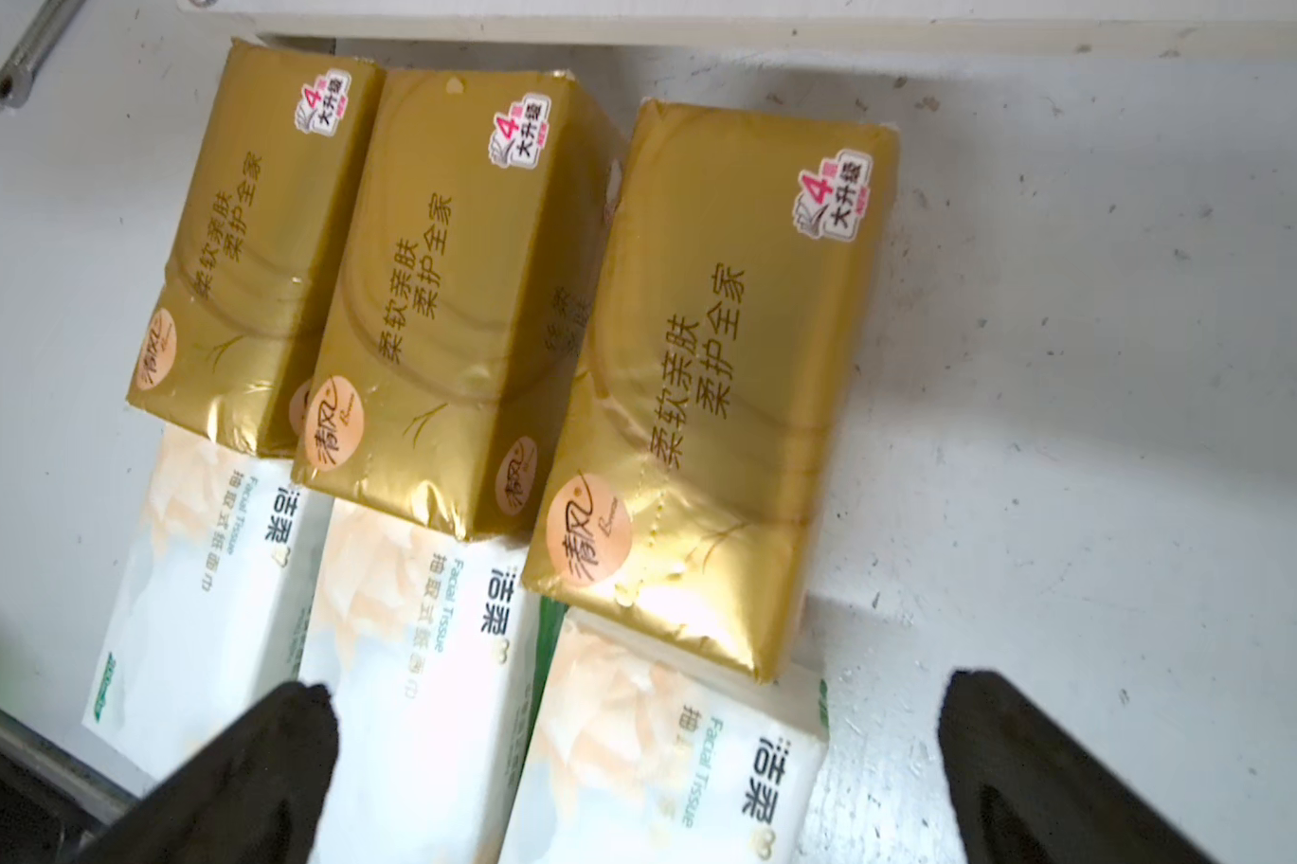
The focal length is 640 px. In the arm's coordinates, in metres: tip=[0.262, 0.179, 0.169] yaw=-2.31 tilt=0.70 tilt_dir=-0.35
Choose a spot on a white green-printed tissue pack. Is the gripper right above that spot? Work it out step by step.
White green-printed tissue pack: pixel (662, 798)
Where the gripper would land: (724, 606)
Gap right in the picture ≈ -0.023 m
Gap up in the picture ≈ -0.058 m
Picture right, in the arm's axes = (cos(yaw), sin(yaw)) = (cos(-2.31), sin(-2.31)) = (-0.674, -0.739)
Picture up, in the arm's axes = (-sin(yaw), cos(yaw)) = (0.739, -0.674)
Move = gap right · picture right + gap up · picture up = -0.023 · (-0.674, -0.739) + (-0.058) · (0.739, -0.674) = (-0.027, 0.056) m
Target = tip + move = (0.262, 0.179) + (-0.027, 0.056) = (0.235, 0.235) m
Length of the move = √((-0.027)² + 0.056²) = 0.062 m
Lined up (within 0.02 m)? 0.062 ≥ 0.02, so no
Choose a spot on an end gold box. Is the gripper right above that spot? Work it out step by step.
End gold box: pixel (226, 359)
Where the gripper would land: (724, 606)
Gap right in the picture ≈ -0.192 m
Gap up in the picture ≈ 0.074 m
Picture right, in the arm's axes = (cos(yaw), sin(yaw)) = (cos(-2.31), sin(-2.31)) = (-0.674, -0.739)
Picture up, in the arm's axes = (-sin(yaw), cos(yaw)) = (0.739, -0.674)
Move = gap right · picture right + gap up · picture up = -0.192 · (-0.674, -0.739) + 0.074 · (0.739, -0.674) = (0.184, 0.092) m
Target = tip + move = (0.262, 0.179) + (0.184, 0.092) = (0.446, 0.271) m
Length of the move = √(0.184² + 0.092²) = 0.206 m
Lined up (within 0.02 m)? 0.206 ≥ 0.02, so no
